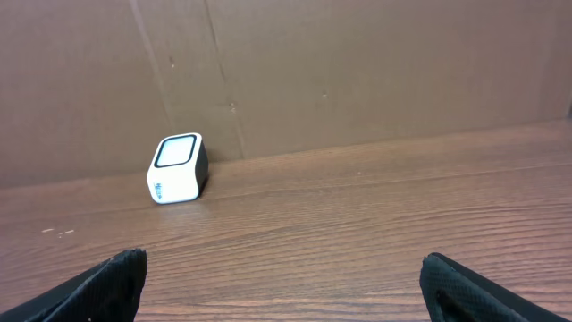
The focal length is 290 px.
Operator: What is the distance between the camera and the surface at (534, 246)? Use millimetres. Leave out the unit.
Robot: 309
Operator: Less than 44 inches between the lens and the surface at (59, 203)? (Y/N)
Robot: Y
